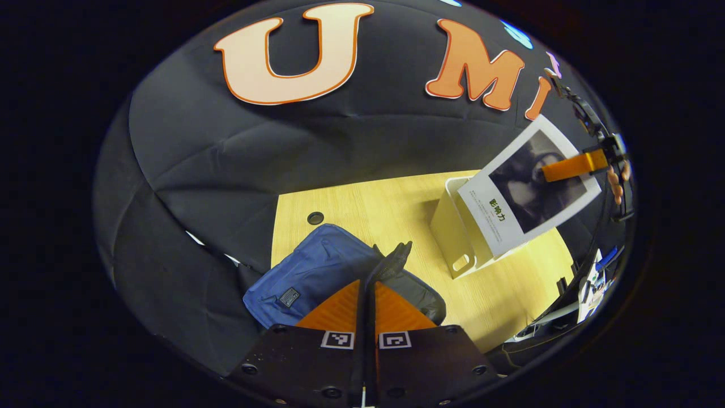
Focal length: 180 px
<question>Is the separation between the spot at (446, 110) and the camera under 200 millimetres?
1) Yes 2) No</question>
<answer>2) No</answer>
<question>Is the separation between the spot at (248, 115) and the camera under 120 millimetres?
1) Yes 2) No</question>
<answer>2) No</answer>
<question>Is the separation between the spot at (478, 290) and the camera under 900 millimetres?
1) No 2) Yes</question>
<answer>2) Yes</answer>
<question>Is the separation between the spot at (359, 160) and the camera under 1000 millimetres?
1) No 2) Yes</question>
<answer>2) Yes</answer>
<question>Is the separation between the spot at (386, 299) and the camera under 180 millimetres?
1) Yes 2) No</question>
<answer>1) Yes</answer>
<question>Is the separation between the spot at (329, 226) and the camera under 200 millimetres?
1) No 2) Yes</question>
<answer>1) No</answer>
